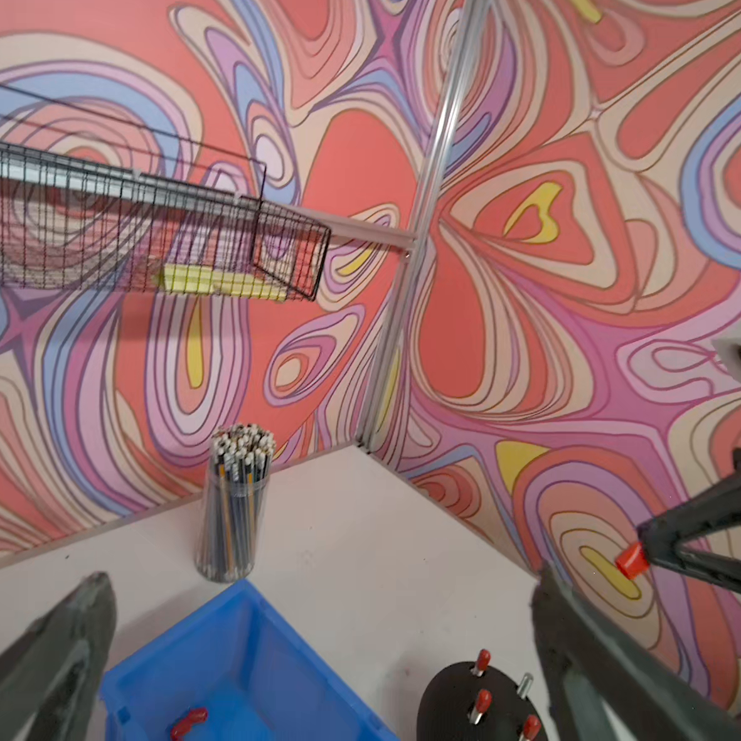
jaw tips to the blue rectangular plastic bin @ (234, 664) forward along the gripper's pointing direction ... 0.201 metres
the blue rectangular plastic bin vertical offset from gripper line, end-effector frame ... down 0.389 metres
the blue rectangular plastic bin sideways correction ... left 0.090 metres
